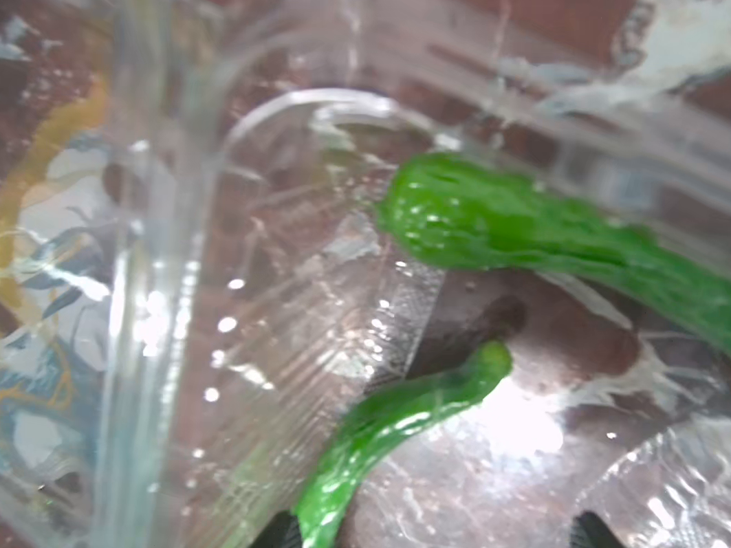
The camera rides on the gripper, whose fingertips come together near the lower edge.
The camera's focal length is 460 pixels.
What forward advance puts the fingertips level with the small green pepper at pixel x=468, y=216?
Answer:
Roughly 2.6 cm.
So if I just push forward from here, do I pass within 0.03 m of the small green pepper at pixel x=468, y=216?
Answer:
No.
